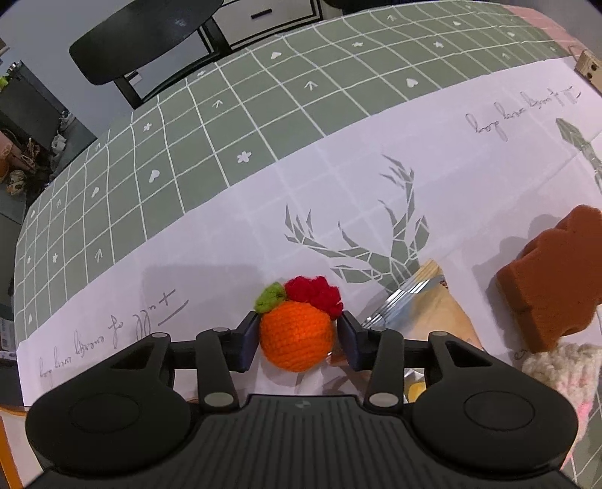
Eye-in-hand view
point (121, 137) camera depth (centimetres): 30.5
point (468, 459) camera depth (centimetres): 3.5
point (357, 263) camera depth (centimetres): 19.0
point (372, 192) camera depth (centimetres): 20.5
point (172, 246) camera depth (centimetres): 22.6
point (298, 298) camera depth (centimetres): 14.2
d(point (172, 246), point (357, 263)) (centimetres): 15.5
